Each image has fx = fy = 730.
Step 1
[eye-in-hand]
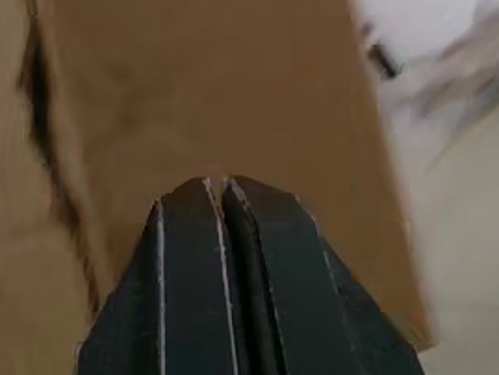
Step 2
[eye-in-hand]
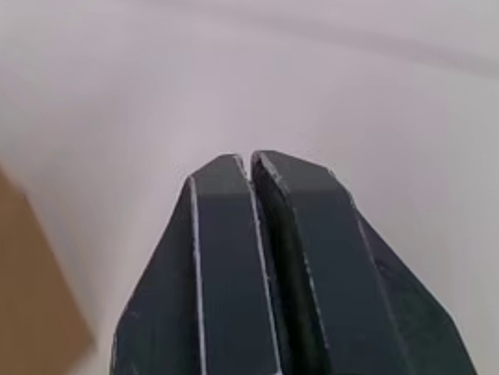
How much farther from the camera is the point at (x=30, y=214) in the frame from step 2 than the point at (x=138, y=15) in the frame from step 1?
0.053 m.
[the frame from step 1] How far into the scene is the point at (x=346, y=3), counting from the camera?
0.137 m.
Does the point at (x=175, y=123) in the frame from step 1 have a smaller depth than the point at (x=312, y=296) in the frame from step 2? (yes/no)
No.
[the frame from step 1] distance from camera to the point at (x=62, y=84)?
0.107 m.
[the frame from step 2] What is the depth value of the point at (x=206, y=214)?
0.075 m.
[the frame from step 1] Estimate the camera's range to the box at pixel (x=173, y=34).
0.115 m.
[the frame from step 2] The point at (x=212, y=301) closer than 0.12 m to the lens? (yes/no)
Yes.
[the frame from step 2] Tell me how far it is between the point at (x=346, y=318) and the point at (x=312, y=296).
0.004 m.
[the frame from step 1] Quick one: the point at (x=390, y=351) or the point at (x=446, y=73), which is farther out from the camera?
The point at (x=446, y=73).
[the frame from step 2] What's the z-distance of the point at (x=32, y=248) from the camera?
0.170 m.
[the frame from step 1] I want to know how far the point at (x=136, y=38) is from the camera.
0.112 m.
